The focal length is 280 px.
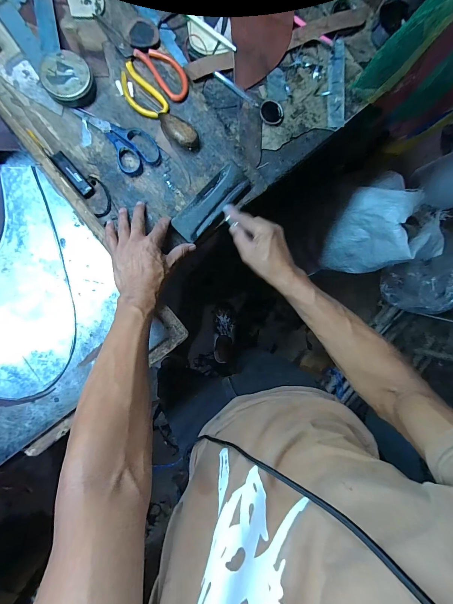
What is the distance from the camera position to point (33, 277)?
430 millimetres

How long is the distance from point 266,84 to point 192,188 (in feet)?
0.79

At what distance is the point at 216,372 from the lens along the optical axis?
1.33 m

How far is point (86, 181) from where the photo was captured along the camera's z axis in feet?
1.50

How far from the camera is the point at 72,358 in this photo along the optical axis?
434 mm

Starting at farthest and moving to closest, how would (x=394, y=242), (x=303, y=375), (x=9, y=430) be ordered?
(x=394, y=242) → (x=303, y=375) → (x=9, y=430)

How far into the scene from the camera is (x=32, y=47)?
0.45m

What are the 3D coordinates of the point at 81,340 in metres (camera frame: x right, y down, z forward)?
(-0.228, 0.061, 0.434)

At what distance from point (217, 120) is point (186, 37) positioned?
158mm

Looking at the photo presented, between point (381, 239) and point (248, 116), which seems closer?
point (248, 116)

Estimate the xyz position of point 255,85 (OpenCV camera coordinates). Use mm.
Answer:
(52, -391, 501)

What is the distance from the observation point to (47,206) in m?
0.43

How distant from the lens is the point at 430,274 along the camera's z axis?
1.16 metres

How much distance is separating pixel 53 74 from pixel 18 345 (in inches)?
16.61

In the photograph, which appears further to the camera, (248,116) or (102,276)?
(248,116)

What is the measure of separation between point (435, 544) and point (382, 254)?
81.0cm

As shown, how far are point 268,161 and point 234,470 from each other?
0.49 metres

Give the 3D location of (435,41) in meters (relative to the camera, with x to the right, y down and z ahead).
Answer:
(0.323, -0.401, 0.427)

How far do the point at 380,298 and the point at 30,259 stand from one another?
1.45 metres

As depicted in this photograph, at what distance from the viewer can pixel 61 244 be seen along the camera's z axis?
1.417 ft

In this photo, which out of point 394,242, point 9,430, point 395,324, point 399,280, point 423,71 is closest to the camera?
point 9,430

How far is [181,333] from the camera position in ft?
1.47

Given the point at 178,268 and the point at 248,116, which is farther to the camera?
the point at 178,268
